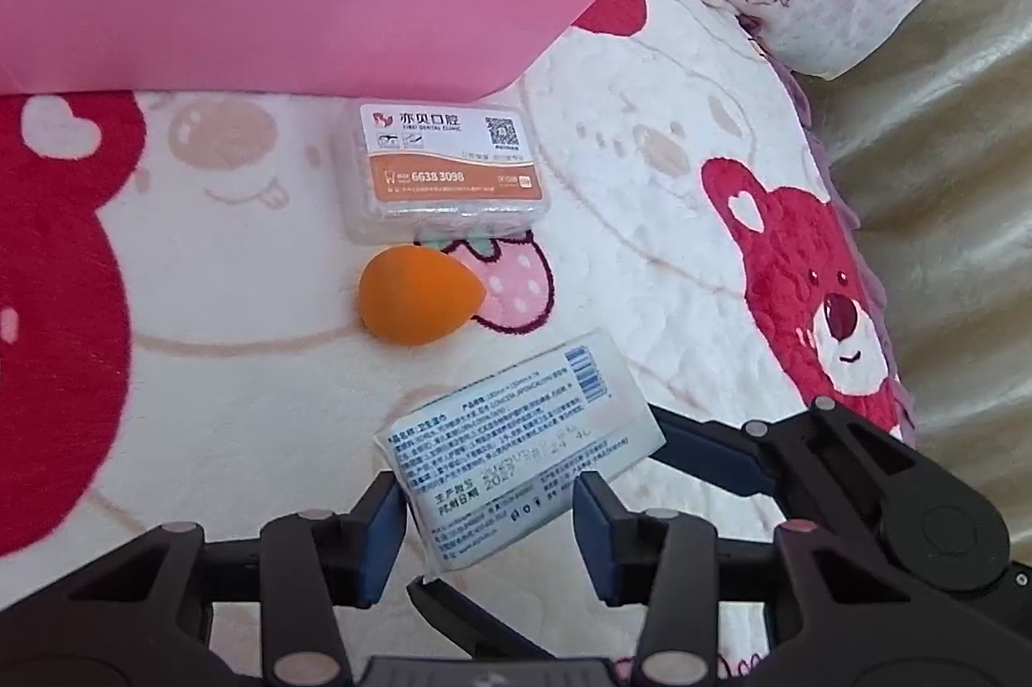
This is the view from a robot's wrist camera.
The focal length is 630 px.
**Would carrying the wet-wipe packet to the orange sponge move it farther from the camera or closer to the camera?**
Farther.

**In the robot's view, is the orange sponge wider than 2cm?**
Yes.

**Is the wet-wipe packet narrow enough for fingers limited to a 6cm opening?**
Yes.

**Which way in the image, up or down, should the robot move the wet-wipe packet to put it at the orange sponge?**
Up.

